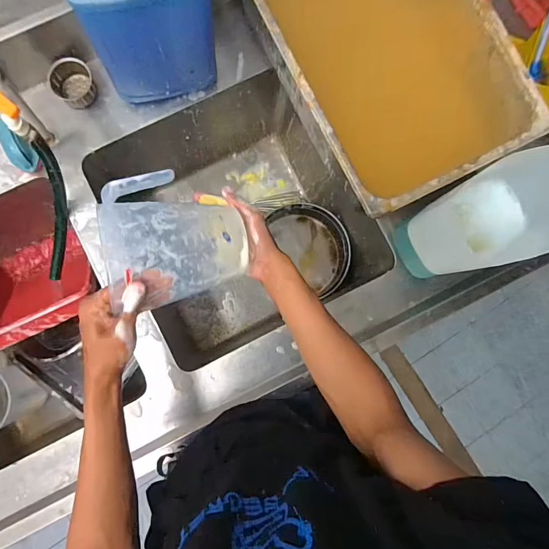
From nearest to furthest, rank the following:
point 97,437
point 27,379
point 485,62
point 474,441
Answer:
point 97,437 < point 485,62 < point 27,379 < point 474,441

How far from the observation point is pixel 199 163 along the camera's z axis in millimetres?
936

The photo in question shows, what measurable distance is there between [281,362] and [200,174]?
0.56m

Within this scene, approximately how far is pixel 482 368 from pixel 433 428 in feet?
1.01

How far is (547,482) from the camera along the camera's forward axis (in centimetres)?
147.6

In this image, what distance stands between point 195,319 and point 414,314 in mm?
522

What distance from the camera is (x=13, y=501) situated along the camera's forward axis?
0.59m

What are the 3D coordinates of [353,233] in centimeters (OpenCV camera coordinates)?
(17.2, -8.9, 82.3)

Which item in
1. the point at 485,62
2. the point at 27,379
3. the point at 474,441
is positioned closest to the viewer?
the point at 485,62

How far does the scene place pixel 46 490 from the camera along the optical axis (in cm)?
58.7

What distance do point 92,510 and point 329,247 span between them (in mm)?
724

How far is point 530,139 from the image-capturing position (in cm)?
58.0

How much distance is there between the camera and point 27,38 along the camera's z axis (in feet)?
1.91

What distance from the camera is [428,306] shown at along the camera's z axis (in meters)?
0.67

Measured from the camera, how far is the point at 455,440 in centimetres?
142.2

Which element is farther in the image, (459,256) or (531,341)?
(531,341)

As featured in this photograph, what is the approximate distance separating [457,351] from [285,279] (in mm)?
1232

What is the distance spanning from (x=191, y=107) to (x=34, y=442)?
0.90 meters

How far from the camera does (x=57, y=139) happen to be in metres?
0.65

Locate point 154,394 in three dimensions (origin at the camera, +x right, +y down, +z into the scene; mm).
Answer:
(-219, 217, 624)

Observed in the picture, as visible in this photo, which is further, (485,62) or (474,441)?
(474,441)

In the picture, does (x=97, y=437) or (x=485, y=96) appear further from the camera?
(x=485, y=96)

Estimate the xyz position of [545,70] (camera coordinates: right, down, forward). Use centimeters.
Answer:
(90.3, -68.4, 131.1)
